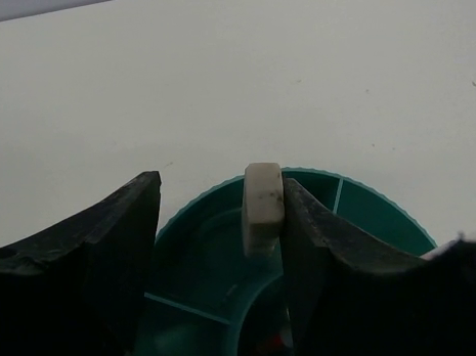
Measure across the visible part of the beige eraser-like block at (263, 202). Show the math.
Real size: about 3.2 cm
Endpoints: (263, 163), (263, 254)
Size in pixels = 254 - 163 = 91 px
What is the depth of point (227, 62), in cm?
31.2
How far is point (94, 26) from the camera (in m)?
0.31
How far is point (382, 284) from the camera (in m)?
0.04
